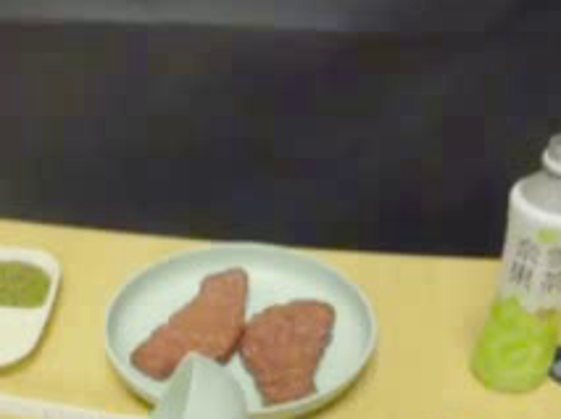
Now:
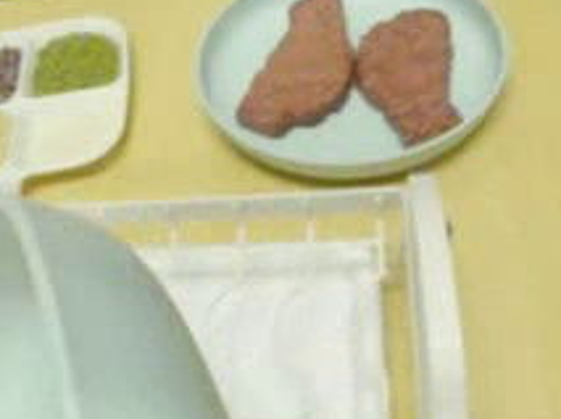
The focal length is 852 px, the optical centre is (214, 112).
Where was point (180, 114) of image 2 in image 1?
[84, 345]
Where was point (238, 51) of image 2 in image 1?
[148, 305]
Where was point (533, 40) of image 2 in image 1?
[402, 339]
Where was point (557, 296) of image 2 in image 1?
out of view
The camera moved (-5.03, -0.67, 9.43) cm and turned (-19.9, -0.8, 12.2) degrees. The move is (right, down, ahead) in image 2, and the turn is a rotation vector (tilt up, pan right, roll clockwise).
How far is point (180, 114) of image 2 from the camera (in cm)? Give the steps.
Same point in image 1: (84, 345)
Lens distortion: too large to triangulate
Depth ≈ 59.5 cm
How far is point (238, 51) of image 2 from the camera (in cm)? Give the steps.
Same point in image 1: (148, 305)
Lens distortion: too large to triangulate
Depth ≈ 62.2 cm
